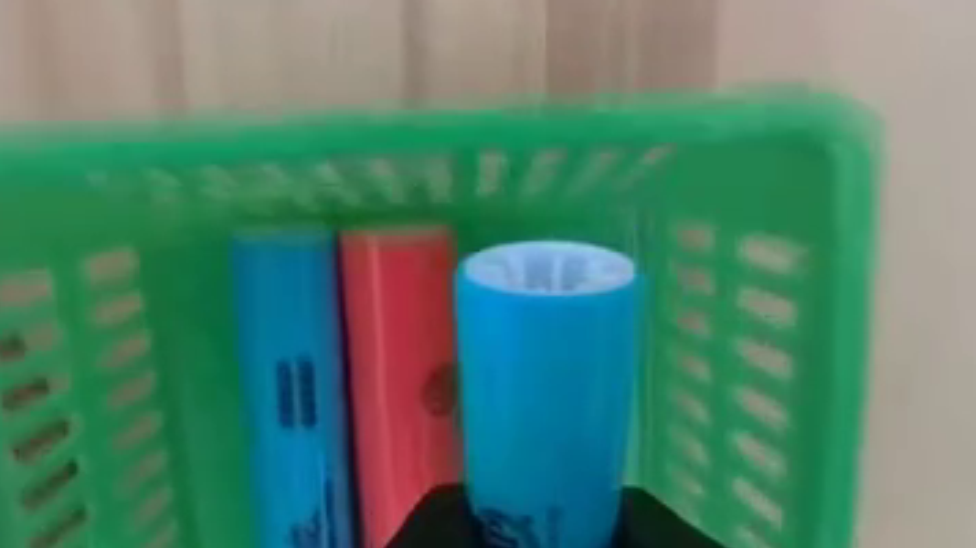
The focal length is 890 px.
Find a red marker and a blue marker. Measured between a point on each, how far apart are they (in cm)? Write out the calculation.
Red marker: pixel (398, 264), depth ≈ 13.9 cm
Blue marker: pixel (283, 261), depth ≈ 13.9 cm
Offset in the image plane ≈ 1.8 cm
Depth offset = 13.9 - 13.9 = 0.0 cm
Distance = √(offset in the image plane² + depth offset²) = √(1.8² + 0.0²) = 1.8 cm
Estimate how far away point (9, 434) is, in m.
0.116
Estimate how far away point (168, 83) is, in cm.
15.0
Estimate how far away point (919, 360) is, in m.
0.165
